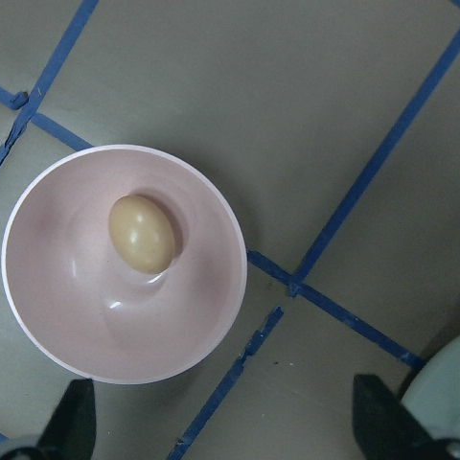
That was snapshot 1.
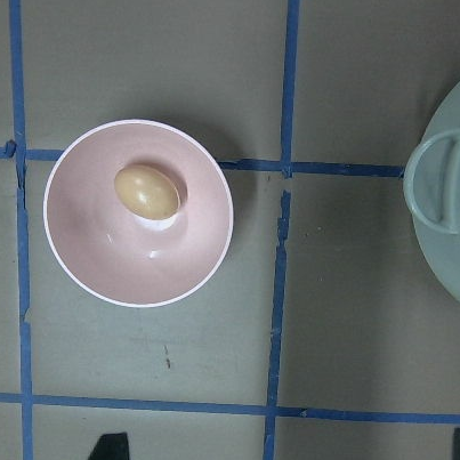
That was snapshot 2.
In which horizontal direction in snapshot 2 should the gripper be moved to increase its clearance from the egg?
right
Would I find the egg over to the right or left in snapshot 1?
left
